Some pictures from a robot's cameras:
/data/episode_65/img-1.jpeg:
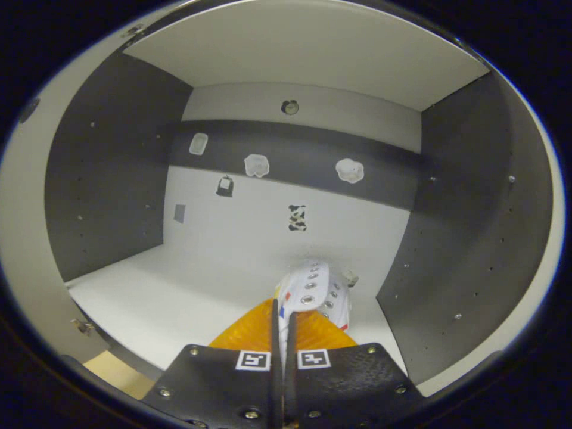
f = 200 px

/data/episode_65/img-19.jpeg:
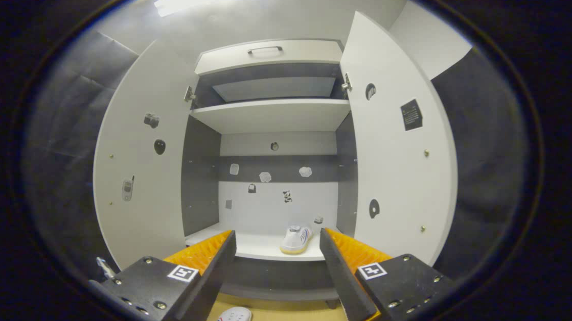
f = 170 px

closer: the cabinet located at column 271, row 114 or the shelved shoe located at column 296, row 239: the shelved shoe
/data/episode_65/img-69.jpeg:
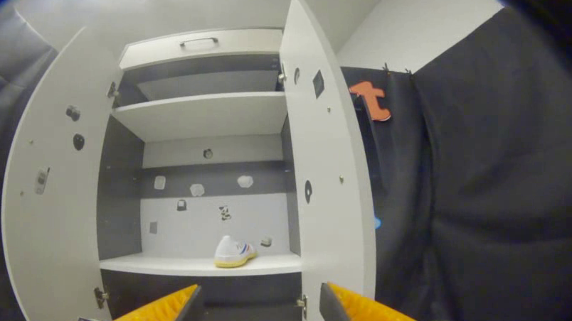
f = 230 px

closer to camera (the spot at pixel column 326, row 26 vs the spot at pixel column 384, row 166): the spot at pixel column 384, row 166
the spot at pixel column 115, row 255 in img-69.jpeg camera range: 41.9 centimeters
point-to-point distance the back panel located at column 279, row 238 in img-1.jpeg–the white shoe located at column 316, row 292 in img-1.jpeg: 21.5 centimeters
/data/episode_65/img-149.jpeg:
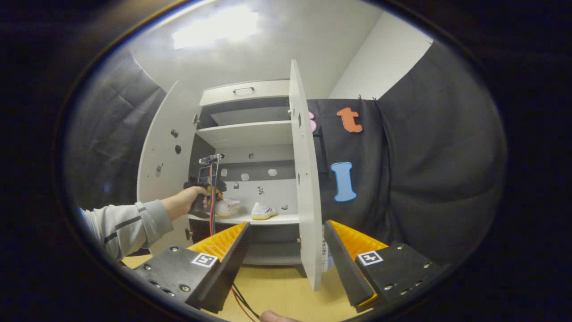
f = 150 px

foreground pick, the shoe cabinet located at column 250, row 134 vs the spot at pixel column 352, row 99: the shoe cabinet located at column 250, row 134
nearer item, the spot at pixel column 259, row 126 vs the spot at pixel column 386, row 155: the spot at pixel column 259, row 126
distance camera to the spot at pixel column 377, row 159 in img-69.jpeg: 100.5 centimeters
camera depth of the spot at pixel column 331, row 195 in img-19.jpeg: 62.5 centimeters
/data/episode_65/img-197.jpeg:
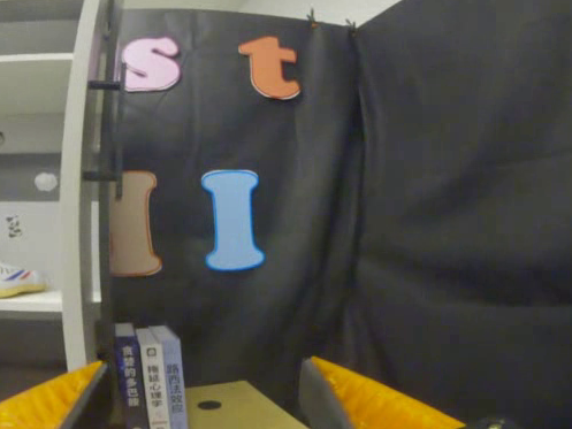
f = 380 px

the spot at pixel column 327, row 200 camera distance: 112.4 centimeters
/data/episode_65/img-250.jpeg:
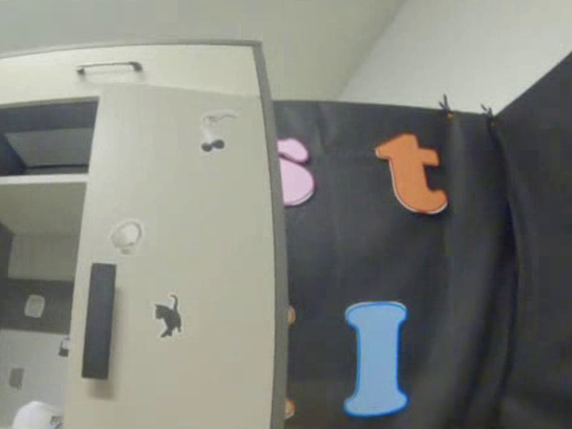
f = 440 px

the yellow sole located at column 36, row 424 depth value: 40.1 centimeters
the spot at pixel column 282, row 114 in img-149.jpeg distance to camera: 78.2 centimeters
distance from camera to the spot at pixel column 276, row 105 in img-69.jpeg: 60.1 centimeters
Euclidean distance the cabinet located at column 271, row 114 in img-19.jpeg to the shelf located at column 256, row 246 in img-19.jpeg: 45.3 centimeters
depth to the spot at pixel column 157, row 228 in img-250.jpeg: 51.6 centimeters
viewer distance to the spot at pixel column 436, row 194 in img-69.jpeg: 96.7 centimeters
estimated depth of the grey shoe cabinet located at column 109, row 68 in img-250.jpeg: 64.5 centimeters
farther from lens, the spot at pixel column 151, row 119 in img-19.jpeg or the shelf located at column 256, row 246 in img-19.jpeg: the shelf located at column 256, row 246 in img-19.jpeg
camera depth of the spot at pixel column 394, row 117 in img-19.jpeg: 19.1 centimeters
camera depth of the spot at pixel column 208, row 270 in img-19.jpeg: 6.9 centimeters
